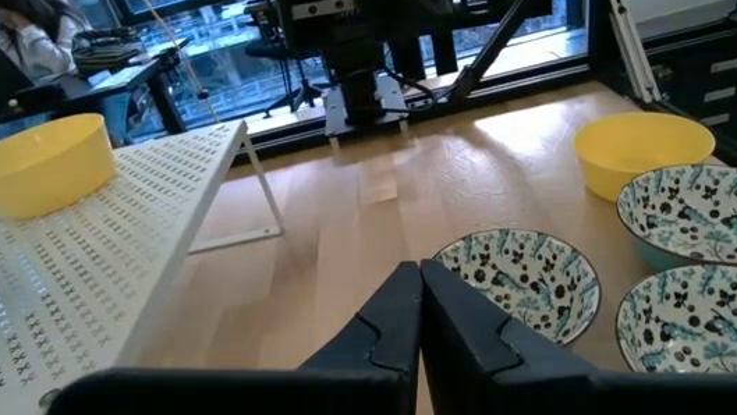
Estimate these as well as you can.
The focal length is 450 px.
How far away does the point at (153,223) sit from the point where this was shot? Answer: Looking through the camera, the point at (153,223) is about 0.322 metres away.
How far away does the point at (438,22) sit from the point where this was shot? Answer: Looking through the camera, the point at (438,22) is about 0.316 metres away.
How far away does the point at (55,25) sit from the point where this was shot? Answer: Looking through the camera, the point at (55,25) is about 1.964 metres away.
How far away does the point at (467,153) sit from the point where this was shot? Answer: Looking through the camera, the point at (467,153) is about 0.590 metres away.
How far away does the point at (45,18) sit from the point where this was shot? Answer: Looking through the camera, the point at (45,18) is about 1.919 metres away.
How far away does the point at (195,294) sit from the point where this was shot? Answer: Looking through the camera, the point at (195,294) is about 0.480 metres away.
